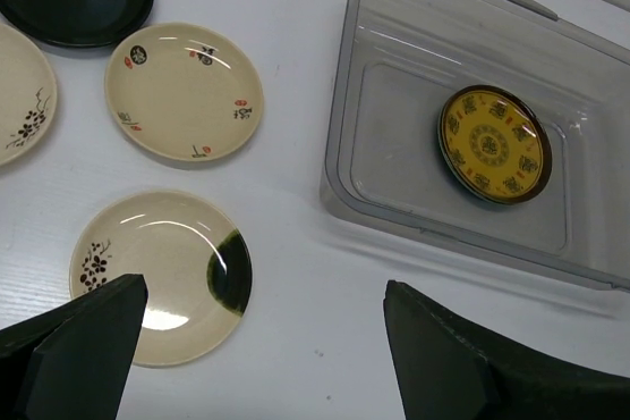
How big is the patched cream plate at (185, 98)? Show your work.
Actual span ≈ 15.2 cm
Edges: (105, 91), (262, 91)
Span in pixels = 262 − 105 = 157 px
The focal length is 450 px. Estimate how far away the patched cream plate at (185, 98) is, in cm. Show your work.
Depth = focal length × actual span ÷ span in pixels = 450 × 15.2 ÷ 157 = 43.6 cm
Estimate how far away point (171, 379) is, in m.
0.375
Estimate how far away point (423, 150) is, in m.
0.513
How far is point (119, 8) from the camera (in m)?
0.442
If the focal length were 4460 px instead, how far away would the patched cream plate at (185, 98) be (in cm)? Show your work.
Depth = focal length × actual span ÷ span in pixels = 4460 × 15.2 ÷ 157 = 431.8 cm
